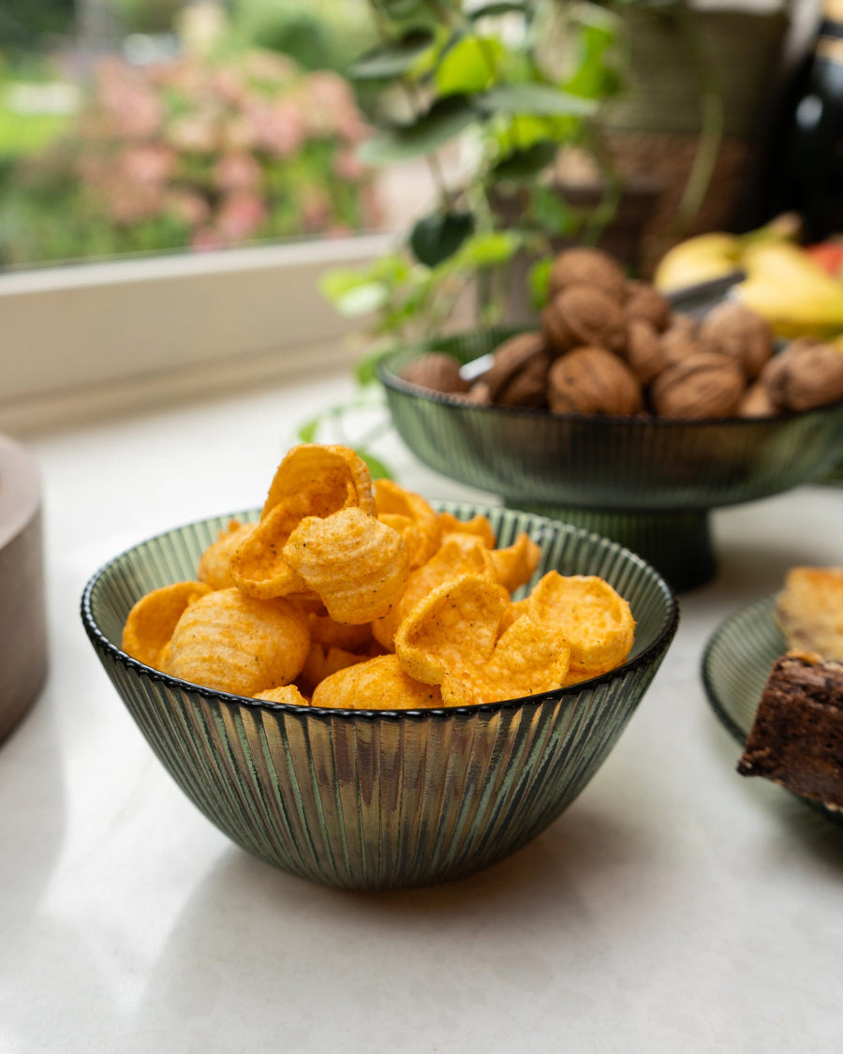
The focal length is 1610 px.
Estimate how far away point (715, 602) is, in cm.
62.9
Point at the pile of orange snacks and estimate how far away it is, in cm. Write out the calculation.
Pixel: (376, 604)
Opposite edges: (140, 600), (632, 621)
Size in the image = sqrt((632 - 140)^2 + (621 - 600)^2) = 492 px
Real size ≈ 12.8 cm
Depth = focal length * real size / size in the image = 1610 * 12.8 / 492 = 41.9 cm
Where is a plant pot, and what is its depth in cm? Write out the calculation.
Pixel: (680, 103)
Opposite edges: (648, 272), (717, 10)
Size in the image = sqrt((717 - 648)^2 + (272 - 10)^2) = 271 px
Real size ≈ 16.6 cm
Depth = focal length * real size / size in the image = 1610 * 16.6 / 271 = 98.6 cm
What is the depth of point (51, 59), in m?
1.02
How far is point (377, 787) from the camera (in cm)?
39.5
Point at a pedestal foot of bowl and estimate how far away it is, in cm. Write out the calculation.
Pixel: (648, 539)
Opposite edges: (507, 500), (716, 562)
Size in the image = sqrt((716 - 507)^2 + (562 - 500)^2) = 218 px
Real size ≈ 8.5 cm
Depth = focal length * real size / size in the image = 1610 * 8.5 / 218 = 62.8 cm
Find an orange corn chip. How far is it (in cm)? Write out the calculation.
Pixel: (239, 642)
Opposite edges: (170, 645), (309, 640)
Size in the image = sqrt((309 - 170)^2 + (645 - 640)^2) = 139 px
Real size ≈ 3.6 cm
Depth = focal length * real size / size in the image = 1610 * 3.6 / 139 = 41.7 cm
